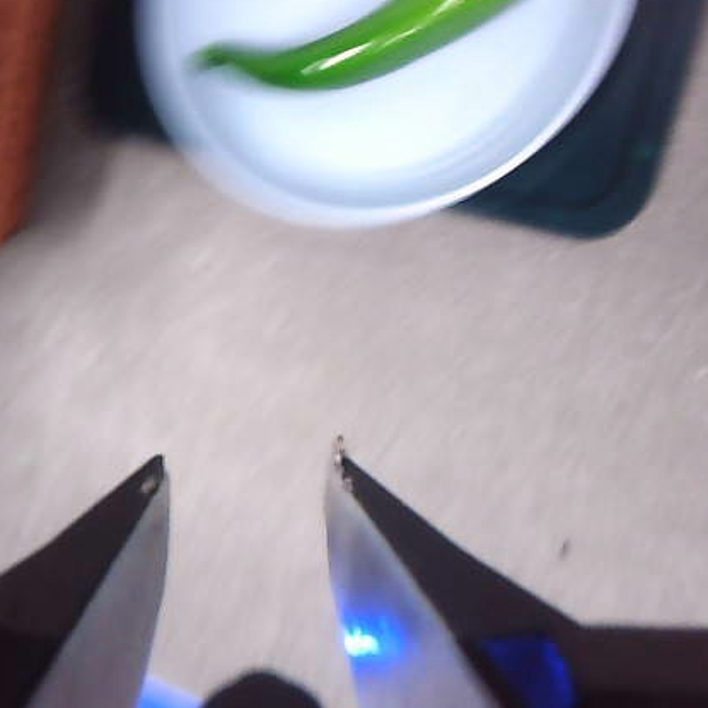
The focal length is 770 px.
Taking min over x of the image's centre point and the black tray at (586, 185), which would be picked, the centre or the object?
The centre
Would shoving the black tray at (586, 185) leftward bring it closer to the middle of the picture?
Yes
